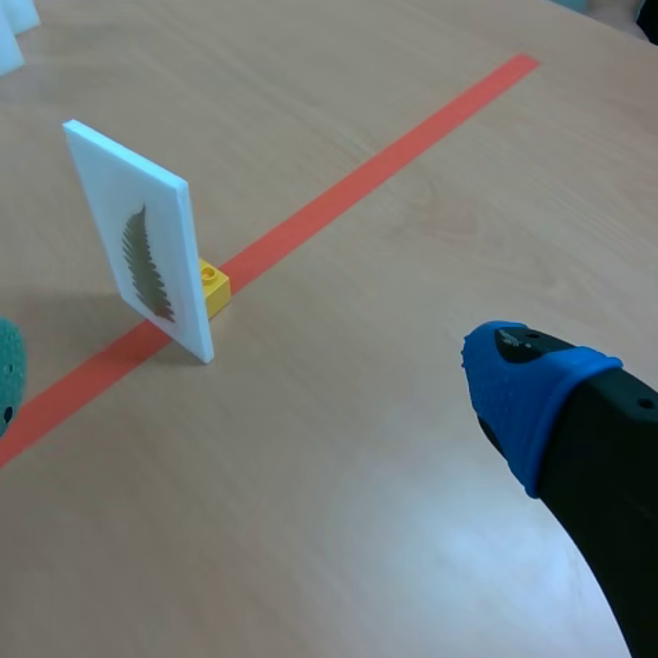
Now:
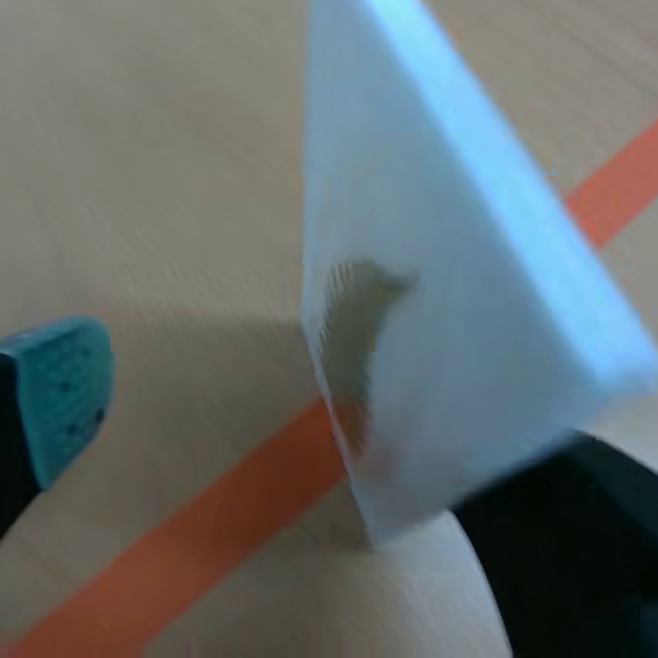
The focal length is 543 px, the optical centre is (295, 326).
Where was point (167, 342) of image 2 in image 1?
[72, 295]
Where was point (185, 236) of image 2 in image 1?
[84, 242]
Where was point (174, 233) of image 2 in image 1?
[78, 241]
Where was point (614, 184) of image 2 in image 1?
[330, 200]
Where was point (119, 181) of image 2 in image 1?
[48, 216]
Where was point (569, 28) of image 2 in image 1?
[320, 116]
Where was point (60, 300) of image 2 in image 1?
[14, 278]
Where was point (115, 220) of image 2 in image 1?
[45, 236]
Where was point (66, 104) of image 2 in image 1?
[17, 175]
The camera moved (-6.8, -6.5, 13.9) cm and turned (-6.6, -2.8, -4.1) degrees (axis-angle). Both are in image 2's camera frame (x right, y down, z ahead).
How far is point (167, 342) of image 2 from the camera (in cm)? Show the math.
Match in image 1: (72, 295)
Lens distortion: small
Corrected for the turn = (72, 295) rotated by (6.6, 2.8, 4.1) degrees = (104, 218)
Parallax in y = 218 - 342 = -124 px
Pixels from centre = 218 - 326 = -108 px
Depth = (focal length × move down - pixels from centre × move ahead) / parallax = (543 × (-6.5) - (-108) × 13.9) / (-124) = (-3529.5 - (-1501.2)) / (-124) = -2028.3 / (-124) = 16.4 cm
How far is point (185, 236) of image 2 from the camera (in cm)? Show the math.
Match in image 1: (84, 242)
Lens distortion: small
Corrected for the turn = (84, 242) rotated by (6.6, 2.8, 4.1) degrees = (118, 164)
Parallax in y = 164 - 236 = -72 px
Pixels from centre = 164 - 326 = -162 px
Depth = (focal length × move down - pixels from centre × move ahead) / parallax = (543 × (-6.5) - (-162) × 13.9) / (-72) = (-3529.5 - (-2251.8)) / (-72) = -1277.7 / (-72) = 17.7 cm
